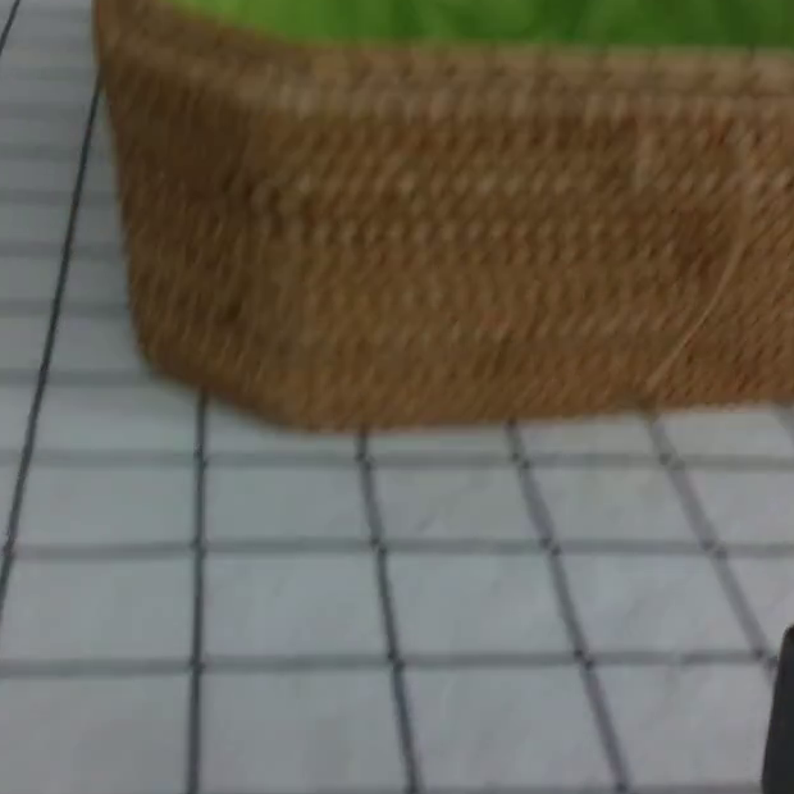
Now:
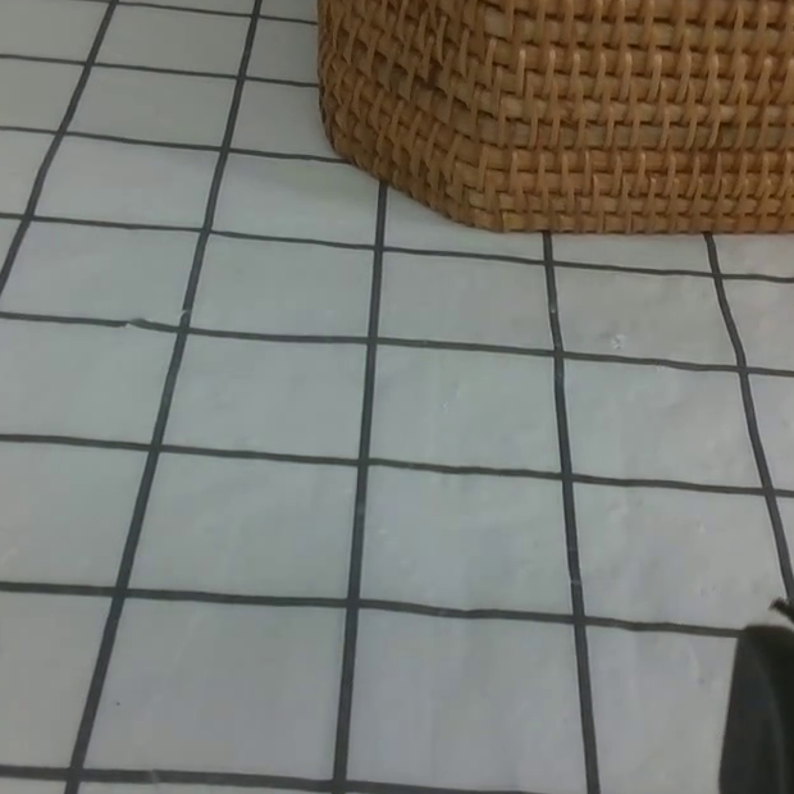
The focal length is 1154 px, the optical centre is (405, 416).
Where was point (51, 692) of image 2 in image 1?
out of view
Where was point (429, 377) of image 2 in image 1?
[257, 575]
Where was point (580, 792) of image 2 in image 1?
out of view
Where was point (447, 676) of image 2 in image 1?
out of view
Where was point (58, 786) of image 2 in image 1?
out of view
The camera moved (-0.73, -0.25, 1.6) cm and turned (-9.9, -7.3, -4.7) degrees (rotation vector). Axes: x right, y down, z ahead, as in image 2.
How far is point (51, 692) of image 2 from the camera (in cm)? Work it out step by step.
Same point in image 1: out of view, so can't triangulate
Depth ≈ 22.8 cm
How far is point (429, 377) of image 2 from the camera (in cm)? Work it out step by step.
Same point in image 1: (257, 575)
Lens distortion: small
Corrected for the turn = (257, 575) rotated by (9.9, 7.3, 4.7) degrees = (401, 368)
Parallax in x = 401 - 429 = -28 px
Pixels from centre = 401 - 405 = -4 px
Depth = (focal length * move right - pixels from centre * move ahead) / parallax = (1154 * (-0.73) - (-4) * 1.6) / (-28) = (-842.42 - (-6.4)) / (-28) = -836.02 / (-28) = 29.9 cm
